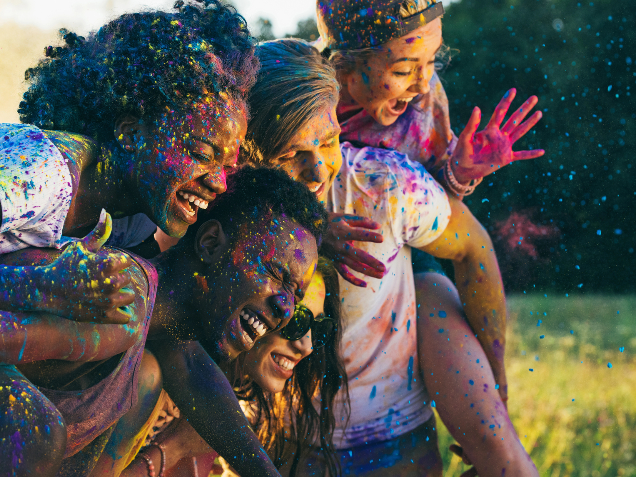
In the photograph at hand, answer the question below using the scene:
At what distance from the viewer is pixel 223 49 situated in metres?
2.18

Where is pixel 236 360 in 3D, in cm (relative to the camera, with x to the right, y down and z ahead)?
(-29, 43, 248)

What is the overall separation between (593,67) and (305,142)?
6.88 metres

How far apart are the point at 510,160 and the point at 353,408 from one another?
48.5 inches

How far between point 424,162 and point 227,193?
46.1 inches

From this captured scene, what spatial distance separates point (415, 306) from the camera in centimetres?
305

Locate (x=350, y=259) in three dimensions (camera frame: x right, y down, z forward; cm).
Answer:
(12, 8, 261)

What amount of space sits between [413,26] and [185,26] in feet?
3.32

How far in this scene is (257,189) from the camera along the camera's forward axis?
225 centimetres

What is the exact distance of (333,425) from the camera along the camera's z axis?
2823 millimetres

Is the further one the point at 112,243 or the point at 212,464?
the point at 212,464

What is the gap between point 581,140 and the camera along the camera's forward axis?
7.55 metres

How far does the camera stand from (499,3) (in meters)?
10.2

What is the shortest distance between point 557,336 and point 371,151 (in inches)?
223

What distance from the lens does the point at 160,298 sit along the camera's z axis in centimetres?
210

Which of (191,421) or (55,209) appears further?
(191,421)

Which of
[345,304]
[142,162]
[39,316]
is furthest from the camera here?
[345,304]

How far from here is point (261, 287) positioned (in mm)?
2110

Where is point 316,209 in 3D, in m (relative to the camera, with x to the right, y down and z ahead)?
(0.00, -0.09, 2.28)

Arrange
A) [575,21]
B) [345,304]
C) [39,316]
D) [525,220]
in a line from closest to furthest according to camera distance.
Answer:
[39,316] → [345,304] → [525,220] → [575,21]

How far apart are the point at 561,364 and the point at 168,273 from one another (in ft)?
16.5

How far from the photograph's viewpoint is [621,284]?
329 inches
